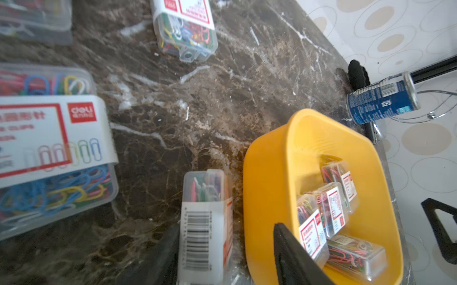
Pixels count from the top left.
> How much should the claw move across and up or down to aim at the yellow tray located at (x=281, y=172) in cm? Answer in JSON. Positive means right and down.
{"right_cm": 3.8, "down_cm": -2.0}
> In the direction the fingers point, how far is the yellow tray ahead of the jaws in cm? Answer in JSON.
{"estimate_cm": 2.8}
